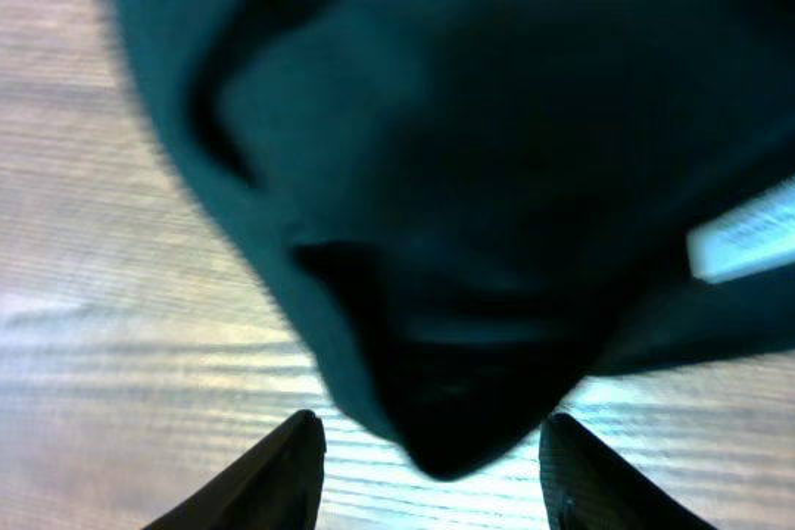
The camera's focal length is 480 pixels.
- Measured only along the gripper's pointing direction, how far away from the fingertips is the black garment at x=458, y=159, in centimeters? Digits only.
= 8.5
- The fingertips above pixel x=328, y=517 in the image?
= yes
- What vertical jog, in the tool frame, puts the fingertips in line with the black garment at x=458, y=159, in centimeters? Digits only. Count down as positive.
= -3.7
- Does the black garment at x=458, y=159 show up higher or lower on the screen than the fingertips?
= higher
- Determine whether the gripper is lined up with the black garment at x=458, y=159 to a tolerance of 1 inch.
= no
